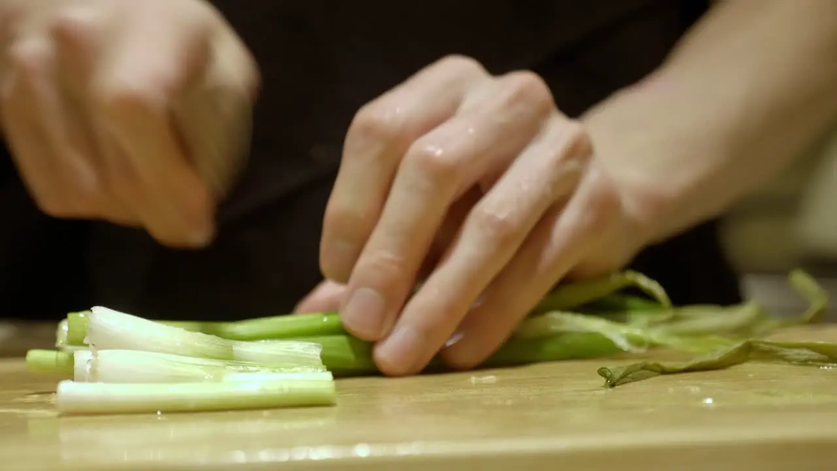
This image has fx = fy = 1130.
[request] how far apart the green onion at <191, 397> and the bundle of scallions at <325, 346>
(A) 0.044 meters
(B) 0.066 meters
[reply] B
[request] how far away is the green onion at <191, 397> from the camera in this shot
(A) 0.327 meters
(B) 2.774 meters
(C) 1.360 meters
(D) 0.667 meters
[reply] A
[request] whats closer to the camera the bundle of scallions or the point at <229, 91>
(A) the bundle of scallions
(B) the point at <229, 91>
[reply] A
